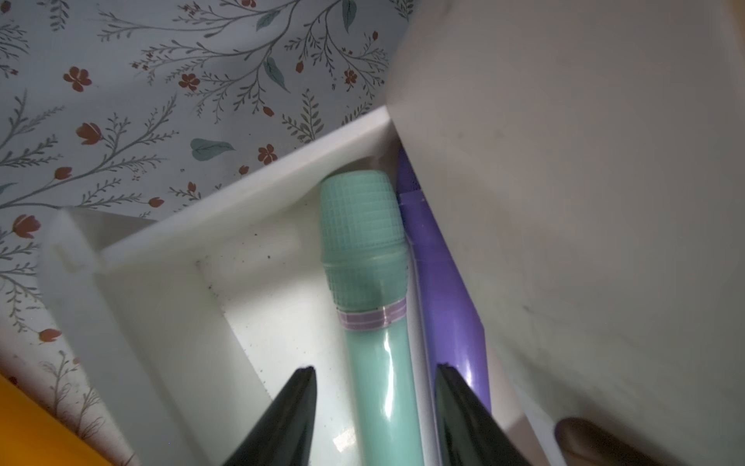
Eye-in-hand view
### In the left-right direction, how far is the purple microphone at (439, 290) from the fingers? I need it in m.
0.03 meters right

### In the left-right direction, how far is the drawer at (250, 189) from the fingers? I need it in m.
0.04 meters left

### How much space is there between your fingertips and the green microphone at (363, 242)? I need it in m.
about 0.05 meters

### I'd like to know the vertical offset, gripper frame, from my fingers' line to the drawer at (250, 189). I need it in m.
0.06 meters up

